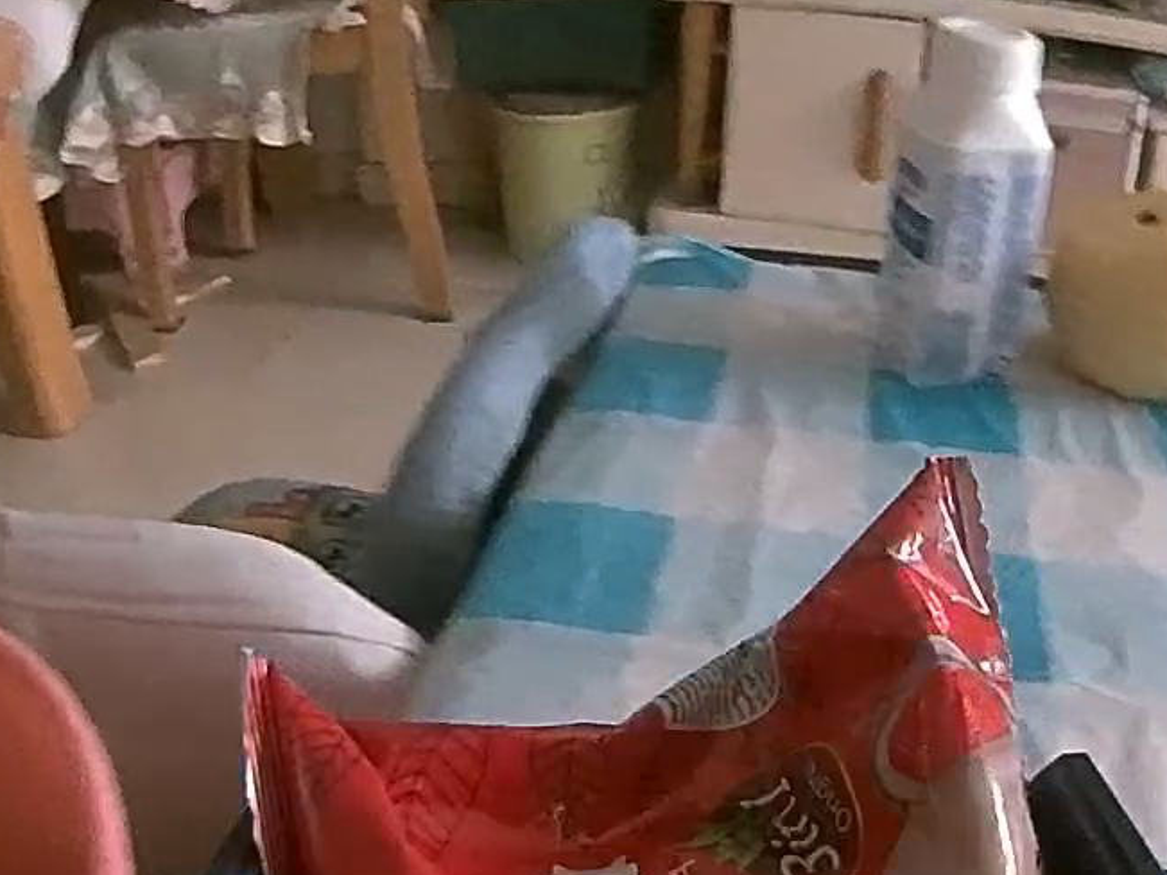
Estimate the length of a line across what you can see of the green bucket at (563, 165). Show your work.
True size ≈ 19.0 cm
Opposite edges: (497, 179), (630, 179)
Size in pixels = 630 - 497 = 133 px
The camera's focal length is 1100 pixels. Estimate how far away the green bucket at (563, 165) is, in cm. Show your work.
Distance = focal length · true size / size in pixels = 1100 · 19.0 / 133 = 157.1 cm
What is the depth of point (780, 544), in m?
0.329
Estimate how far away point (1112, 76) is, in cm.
127.0
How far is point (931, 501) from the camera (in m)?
0.116
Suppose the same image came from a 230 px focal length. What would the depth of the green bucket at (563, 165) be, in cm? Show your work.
Distance = focal length · true size / size in pixels = 230 · 19.0 / 133 = 32.9 cm
